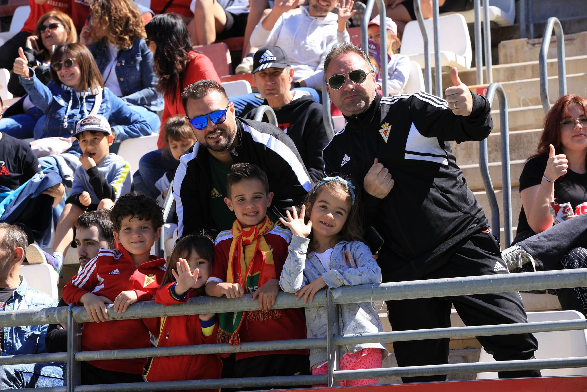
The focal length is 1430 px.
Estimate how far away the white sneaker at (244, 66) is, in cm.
1382.0
